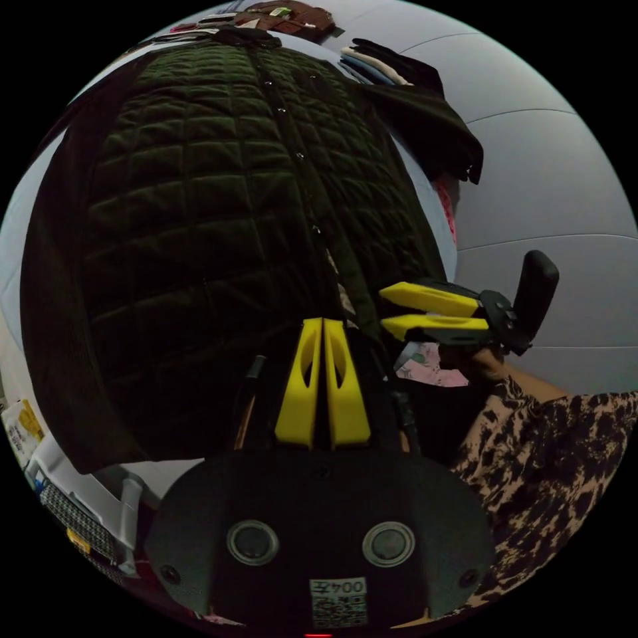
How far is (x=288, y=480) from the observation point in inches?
1.67
